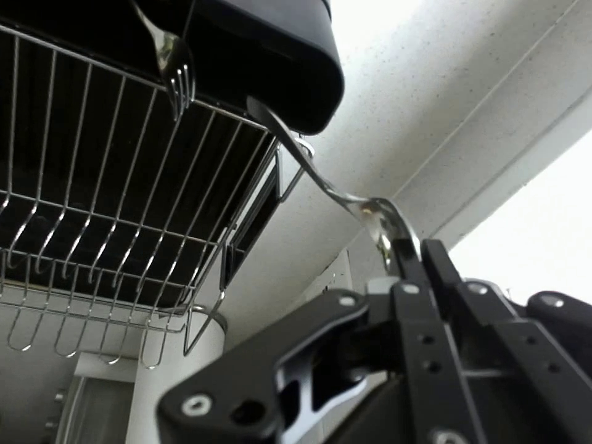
Pick the farther one: the spot at pixel [168, 88] or the spot at pixel [230, 206].
Options: the spot at pixel [168, 88] | the spot at pixel [230, 206]
=> the spot at pixel [230, 206]
What distance separates the spot at pixel [167, 233] from the camera?
Options: 20.7 inches | 2.6 inches | 5.2 inches | 10.4 inches
=> 20.7 inches
Could you tell me how far apart the spot at pixel [168, 88] and the spot at pixel [499, 312] really are?
Options: 6.1 inches | 8.8 inches
=> 8.8 inches
